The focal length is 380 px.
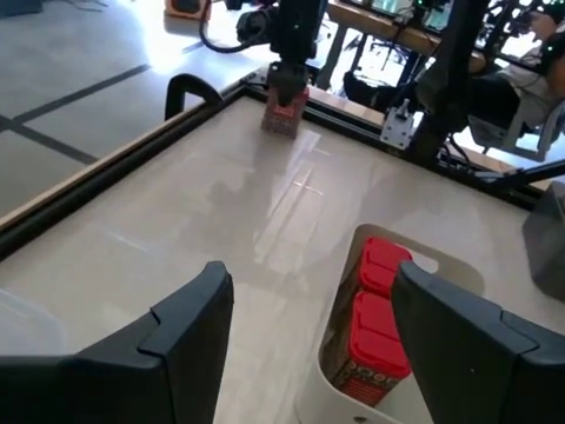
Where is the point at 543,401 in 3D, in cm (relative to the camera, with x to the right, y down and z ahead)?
(3.6, 2.6, 5.3)

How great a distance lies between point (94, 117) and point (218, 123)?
5.909 feet

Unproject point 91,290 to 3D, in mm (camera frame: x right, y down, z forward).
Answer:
(-176, 72, 345)

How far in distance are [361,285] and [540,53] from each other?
7.006 ft

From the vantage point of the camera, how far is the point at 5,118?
1.91 m

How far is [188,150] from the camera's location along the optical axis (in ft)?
1.84

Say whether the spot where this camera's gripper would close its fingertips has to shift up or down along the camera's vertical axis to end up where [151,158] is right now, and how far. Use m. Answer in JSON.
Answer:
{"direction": "up", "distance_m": 0.094}

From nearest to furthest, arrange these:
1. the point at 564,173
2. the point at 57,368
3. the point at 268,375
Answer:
1. the point at 57,368
2. the point at 268,375
3. the point at 564,173

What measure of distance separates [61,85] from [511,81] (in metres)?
2.56

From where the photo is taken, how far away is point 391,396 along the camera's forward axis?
33.9 cm

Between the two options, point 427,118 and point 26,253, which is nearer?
point 26,253

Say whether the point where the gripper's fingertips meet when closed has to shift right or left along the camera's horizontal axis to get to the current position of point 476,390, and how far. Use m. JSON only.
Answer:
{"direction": "right", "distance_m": 0.027}

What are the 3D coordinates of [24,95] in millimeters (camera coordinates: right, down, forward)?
(-1457, -654, 2105)

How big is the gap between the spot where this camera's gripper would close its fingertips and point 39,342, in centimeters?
29.0

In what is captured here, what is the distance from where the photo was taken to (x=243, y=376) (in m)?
0.32

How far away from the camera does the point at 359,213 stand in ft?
1.79

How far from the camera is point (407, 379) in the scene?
35.5 centimetres

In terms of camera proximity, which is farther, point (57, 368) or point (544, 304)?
point (544, 304)

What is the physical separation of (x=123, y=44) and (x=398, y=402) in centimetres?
338.2

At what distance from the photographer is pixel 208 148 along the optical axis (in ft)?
1.89

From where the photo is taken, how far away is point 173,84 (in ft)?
2.19

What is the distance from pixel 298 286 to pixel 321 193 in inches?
7.38

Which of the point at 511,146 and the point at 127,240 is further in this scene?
the point at 511,146

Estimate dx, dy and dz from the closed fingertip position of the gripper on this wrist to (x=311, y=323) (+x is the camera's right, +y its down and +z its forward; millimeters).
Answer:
(21, 91, 271)

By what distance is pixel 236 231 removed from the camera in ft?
1.49

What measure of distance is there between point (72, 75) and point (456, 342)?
9.441 ft

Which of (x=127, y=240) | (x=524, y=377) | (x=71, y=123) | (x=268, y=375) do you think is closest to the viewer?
(x=524, y=377)
